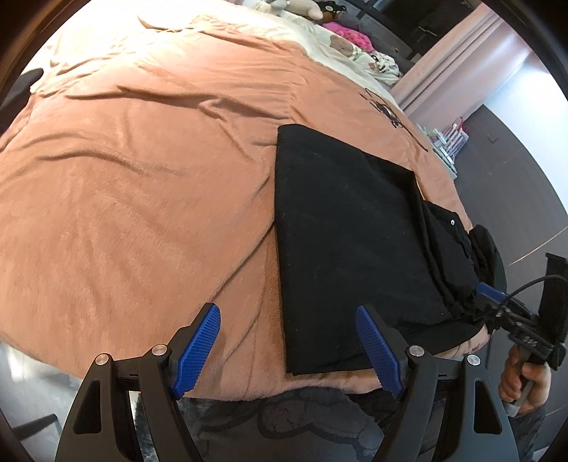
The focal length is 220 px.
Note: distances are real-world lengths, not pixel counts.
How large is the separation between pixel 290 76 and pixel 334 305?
0.517 m

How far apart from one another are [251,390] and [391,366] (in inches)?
4.14

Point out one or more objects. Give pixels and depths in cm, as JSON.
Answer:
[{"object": "orange bedspread", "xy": [141, 184], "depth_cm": 15.6}]

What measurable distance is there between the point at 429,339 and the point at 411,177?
0.247 m

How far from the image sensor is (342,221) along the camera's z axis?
21.5cm

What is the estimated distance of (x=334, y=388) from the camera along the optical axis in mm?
159

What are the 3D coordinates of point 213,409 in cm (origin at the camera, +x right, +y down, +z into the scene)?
(-5.2, 11.8, 12.1)

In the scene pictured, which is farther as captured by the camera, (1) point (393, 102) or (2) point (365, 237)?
(1) point (393, 102)

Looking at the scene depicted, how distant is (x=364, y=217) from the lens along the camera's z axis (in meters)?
0.234

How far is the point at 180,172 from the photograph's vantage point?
18.0cm

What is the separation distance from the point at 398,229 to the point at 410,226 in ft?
0.117

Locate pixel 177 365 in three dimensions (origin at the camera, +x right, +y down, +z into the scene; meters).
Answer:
(-0.038, 0.042, 0.063)

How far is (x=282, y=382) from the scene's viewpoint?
0.455 feet

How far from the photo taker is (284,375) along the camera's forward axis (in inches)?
5.57

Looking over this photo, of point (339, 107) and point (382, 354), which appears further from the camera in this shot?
point (339, 107)

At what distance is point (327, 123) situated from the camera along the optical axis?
365 mm

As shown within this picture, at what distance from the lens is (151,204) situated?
0.504 ft

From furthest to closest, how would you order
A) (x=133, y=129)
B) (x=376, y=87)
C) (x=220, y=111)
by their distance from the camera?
(x=376, y=87) → (x=220, y=111) → (x=133, y=129)
